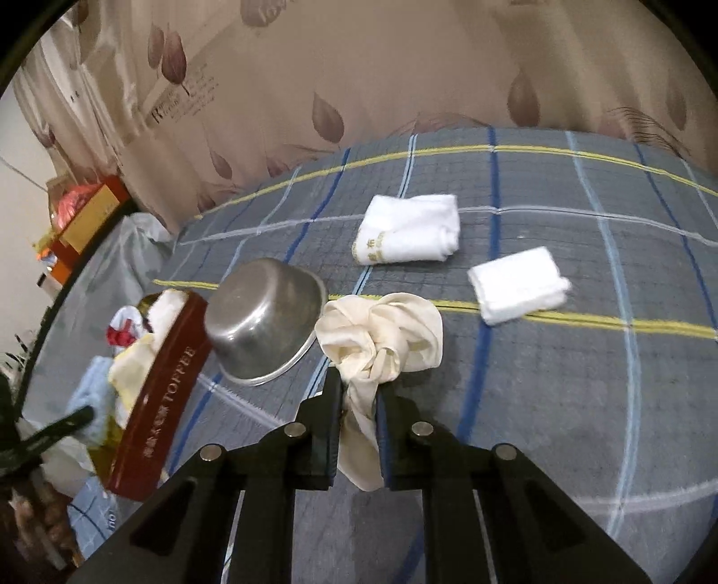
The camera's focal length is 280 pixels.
What is the distance between the camera and the spot at pixel [249, 471]? Tell me briefly.

Close to 0.062 metres.

I'm trying to figure out if the spot at pixel [379, 392] or the spot at pixel [154, 219] is closer to the camera. Which? Answer in a sentence.

The spot at pixel [379, 392] is in front.

camera to the spot at pixel [482, 280] longer than camera to the spot at pixel [306, 253]? (Y/N)

N.

How far off is the spot at pixel [334, 256] from whoever took this picture? Tell me briefly.

Somewhere near 0.264 metres.

How far off is the spot at pixel [154, 219] from the spot at pixel [306, 253]? Tell me briefly.

Estimated: 0.855 metres.

